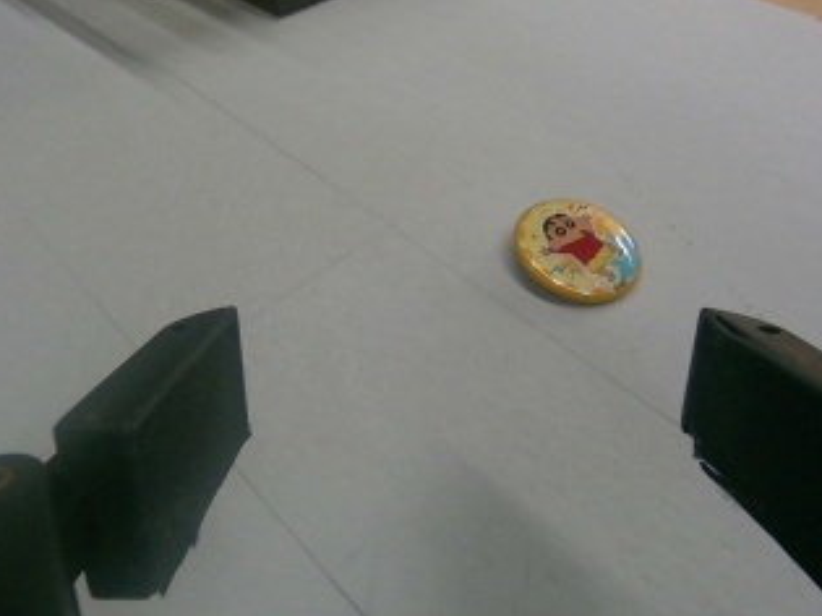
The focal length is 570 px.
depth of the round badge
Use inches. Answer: 7.5 in
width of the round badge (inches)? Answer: 1.7 in
